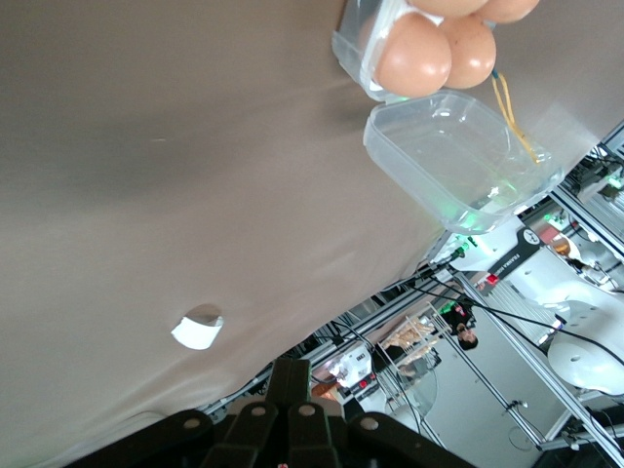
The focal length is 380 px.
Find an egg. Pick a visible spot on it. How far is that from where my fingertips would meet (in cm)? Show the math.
Where the fingertips would meet: at (291, 381), depth ~ 16.4 cm
Egg: at (412, 68), depth ~ 20.1 cm
Forward = object depth - fingertip depth = 20.1 - 16.4 = 3.7 cm
Right of the fingertips ~ 6.3 cm
Down from the fingertips ~ -15.3 cm
Straight-line distance = sqrt(forward**2 + right**2 + down**2) = sqrt(3.7**2 + 6.3**2 + (-15.3)**2) = 17.0 cm
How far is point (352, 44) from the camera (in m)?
0.209
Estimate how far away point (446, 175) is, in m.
0.222
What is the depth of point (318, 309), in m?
0.701
